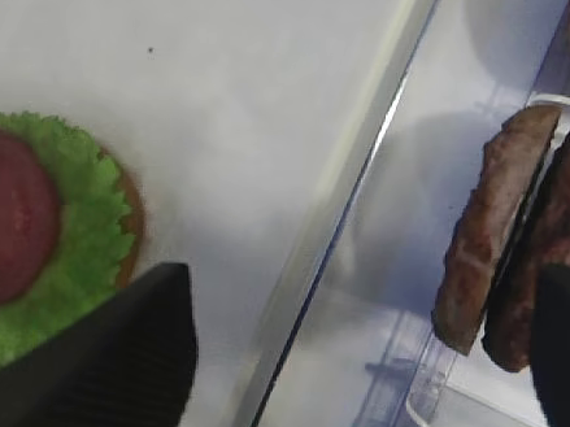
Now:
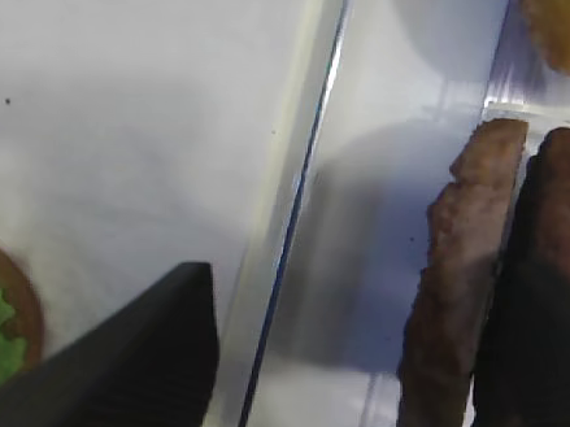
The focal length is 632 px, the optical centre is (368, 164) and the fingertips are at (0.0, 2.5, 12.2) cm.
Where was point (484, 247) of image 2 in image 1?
[522, 172]
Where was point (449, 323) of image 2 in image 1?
[489, 220]
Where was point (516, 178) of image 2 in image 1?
[549, 143]
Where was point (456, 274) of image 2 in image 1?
[500, 187]
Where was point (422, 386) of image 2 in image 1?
[461, 267]
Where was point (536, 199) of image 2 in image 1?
[562, 157]
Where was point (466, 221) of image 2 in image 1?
[511, 154]
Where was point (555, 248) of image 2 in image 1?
out of view
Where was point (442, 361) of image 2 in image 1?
[479, 249]
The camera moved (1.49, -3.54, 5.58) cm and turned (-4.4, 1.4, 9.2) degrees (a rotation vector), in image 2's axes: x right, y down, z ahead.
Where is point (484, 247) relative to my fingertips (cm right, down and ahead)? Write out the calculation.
In image 1: (522, 172)
Lens distortion: small
Corrected for the turn = (522, 172) rotated by (4.4, -1.4, -9.2) degrees = (502, 100)
Shift in y = 100 - 247 = -147 px
Pixels from centre = 100 - 164 = -64 px
Depth = (focal length × move down - pixels from centre × move ahead) / shift = (632 × (-3.54) - (-64) × 5.58) / (-147) = (-2237.28 - (-357.12)) / (-147) = -1880.16 / (-147) = 12.8 cm
Right of the camera = (x - centre x) × depth / focal length = (484 - 368) × 12.8 / 632 = 2.3 cm
Down from the camera = (y - centre y) × depth / focal length = (247 - 164) × 12.8 / 632 = 1.7 cm
Offset = (right, down, depth) - fingertips = (2.3, 1.7, 12.8) - (0.0, 2.5, 12.2) = (2.3, -0.8, 0.6) cm
Between the fingers? maybe
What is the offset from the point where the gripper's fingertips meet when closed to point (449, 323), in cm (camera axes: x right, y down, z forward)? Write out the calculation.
In image 1: (489, 220)
Lens distortion: small
Corrected for the turn = (489, 220) rotated by (4.4, -1.4, -9.2) degrees = (476, 153)
Shift in y = 153 - 323 = -170 px
Pixels from centre = 153 - 164 = -11 px
Depth = (focal length × move down - pixels from centre × move ahead) / shift = (632 × (-3.54) - (-11) × 5.58) / (-170) = (-2237.28 - (-61.38)) / (-170) = -2175.9 / (-170) = 12.8 cm
Right of the camera = (x - centre x) × depth / focal length = (449 - 368) × 12.8 / 632 = 1.6 cm
Down from the camera = (y - centre y) × depth / focal length = (323 - 164) × 12.8 / 632 = 3.2 cm
Offset = (right, down, depth) - fingertips = (1.6, 3.2, 12.8) - (0.0, 2.5, 12.2) = (1.6, 0.7, 0.6) cm
Between the fingers? yes
